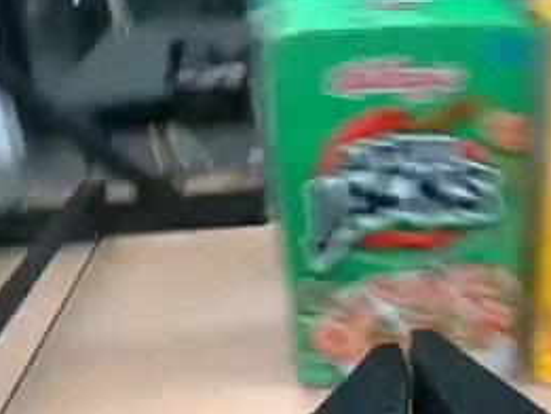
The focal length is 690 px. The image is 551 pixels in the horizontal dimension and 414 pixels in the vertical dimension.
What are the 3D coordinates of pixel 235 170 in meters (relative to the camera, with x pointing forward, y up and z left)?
(0.857, 0.045, 0.047)

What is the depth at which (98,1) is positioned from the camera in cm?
345.9

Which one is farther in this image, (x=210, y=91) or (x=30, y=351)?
(x=210, y=91)

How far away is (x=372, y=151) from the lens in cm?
20.0

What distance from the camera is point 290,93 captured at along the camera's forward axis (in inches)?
7.76

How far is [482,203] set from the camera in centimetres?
20.2

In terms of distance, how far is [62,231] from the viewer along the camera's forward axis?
0.999ft

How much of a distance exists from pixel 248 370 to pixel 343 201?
0.081 meters

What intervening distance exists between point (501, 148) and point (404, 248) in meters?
0.042

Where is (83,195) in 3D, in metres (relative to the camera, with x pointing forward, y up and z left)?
(0.341, 0.005, 0.092)

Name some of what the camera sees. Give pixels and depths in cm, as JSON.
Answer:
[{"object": "green box", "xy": [406, 176], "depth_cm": 20.2}]

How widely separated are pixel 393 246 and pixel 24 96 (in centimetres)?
55.5

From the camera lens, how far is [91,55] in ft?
4.302

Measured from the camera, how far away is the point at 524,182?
0.199m

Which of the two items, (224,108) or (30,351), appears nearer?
(30,351)

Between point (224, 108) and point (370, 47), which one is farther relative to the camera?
point (224, 108)

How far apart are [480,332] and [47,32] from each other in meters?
3.721

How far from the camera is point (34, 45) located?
365.4 cm
